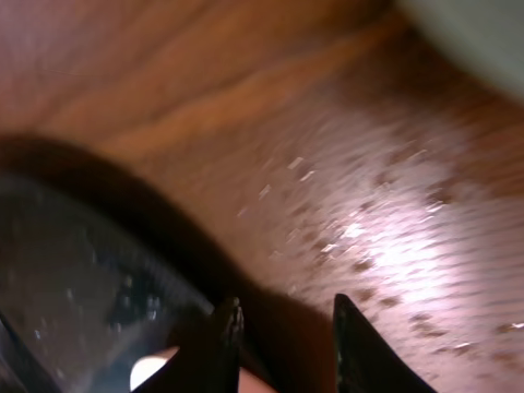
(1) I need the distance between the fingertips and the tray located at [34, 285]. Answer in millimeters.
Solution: 273
